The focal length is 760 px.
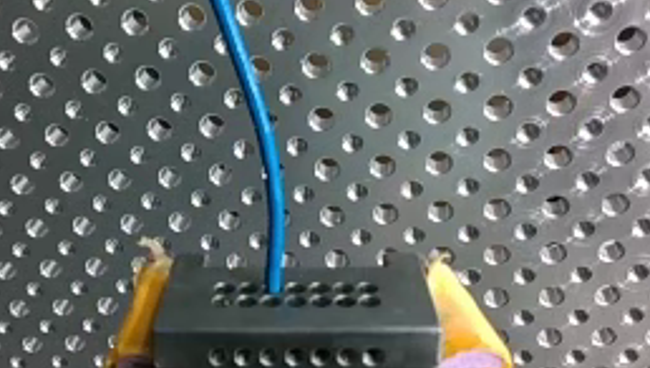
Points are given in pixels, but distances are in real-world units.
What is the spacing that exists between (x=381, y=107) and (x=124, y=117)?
3.68 inches

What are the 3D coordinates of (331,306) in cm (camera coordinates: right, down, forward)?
(0.1, 1.6, 9.9)

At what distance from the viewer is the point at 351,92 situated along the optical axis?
0.873ft

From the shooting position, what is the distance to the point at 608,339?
0.308m

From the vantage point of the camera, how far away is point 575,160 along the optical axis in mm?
269

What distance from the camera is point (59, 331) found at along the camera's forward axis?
0.328 metres

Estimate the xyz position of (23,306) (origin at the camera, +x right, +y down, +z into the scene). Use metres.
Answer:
(-0.132, 0.054, 0.326)

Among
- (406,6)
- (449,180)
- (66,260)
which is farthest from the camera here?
(66,260)

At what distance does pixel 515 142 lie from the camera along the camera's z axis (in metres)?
0.268

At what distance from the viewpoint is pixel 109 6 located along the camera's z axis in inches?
9.99

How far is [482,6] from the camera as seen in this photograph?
0.806 ft

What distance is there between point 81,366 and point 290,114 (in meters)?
0.160

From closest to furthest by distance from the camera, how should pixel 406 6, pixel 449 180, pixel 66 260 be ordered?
pixel 406 6 < pixel 449 180 < pixel 66 260

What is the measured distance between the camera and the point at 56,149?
283 mm

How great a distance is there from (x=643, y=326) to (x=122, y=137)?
0.697 ft

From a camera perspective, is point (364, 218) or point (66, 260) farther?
point (66, 260)

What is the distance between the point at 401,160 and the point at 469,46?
47 mm

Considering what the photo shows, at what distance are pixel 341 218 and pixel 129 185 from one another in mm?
83

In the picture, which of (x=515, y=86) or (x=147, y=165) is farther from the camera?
(x=147, y=165)

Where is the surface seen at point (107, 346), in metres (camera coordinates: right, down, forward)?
(-0.096, 0.072, 0.330)

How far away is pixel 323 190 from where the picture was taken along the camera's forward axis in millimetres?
283

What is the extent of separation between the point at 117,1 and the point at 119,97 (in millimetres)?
35
